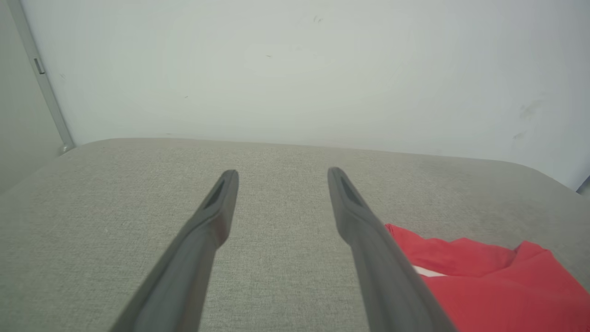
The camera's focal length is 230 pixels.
1. What is the distance between the camera and the surface at 493,138?
72.8 cm.
2. How far from the camera would you say the surface at 361,86 is?
61.7 cm.
3. Judging from the image, how far is the surface at 438,89 from the surface at 544,127?
45.1 cm.
4. From the camera, how far is the surface at 231,152?
43.9 cm.
5. Tell me how far into the scene the surface at 345,52 sits, measured from the camera.
57.1 cm.
6. Compute the depth of the surface at 67,209 in camera coordinates.
27.4 cm.
